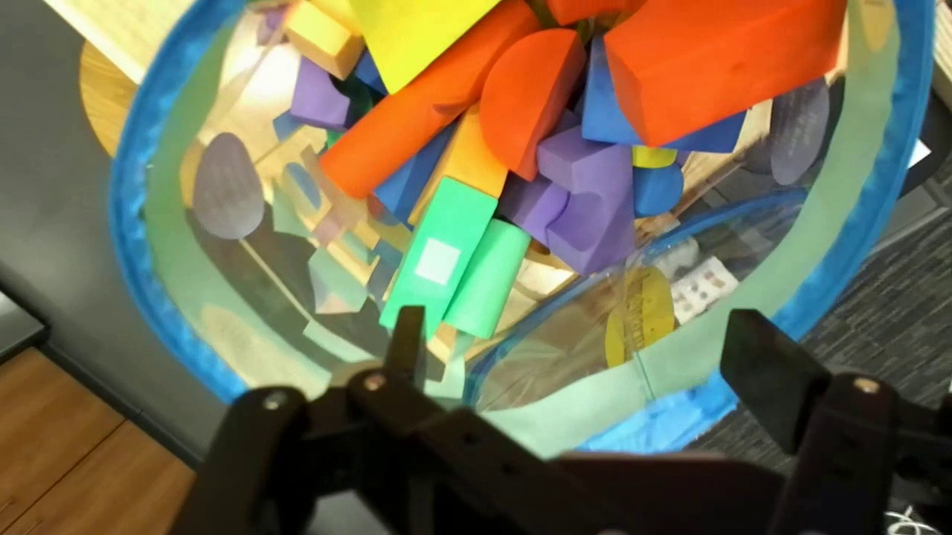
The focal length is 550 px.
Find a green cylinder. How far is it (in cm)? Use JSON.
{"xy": [491, 279], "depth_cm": 35.9}
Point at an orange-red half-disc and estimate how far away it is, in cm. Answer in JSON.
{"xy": [525, 97], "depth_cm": 30.6}
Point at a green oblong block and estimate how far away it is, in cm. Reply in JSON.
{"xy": [449, 224], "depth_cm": 33.8}
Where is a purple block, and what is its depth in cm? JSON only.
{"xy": [595, 207], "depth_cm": 32.7}
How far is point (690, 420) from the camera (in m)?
0.238
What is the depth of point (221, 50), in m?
0.277
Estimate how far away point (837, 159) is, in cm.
20.2
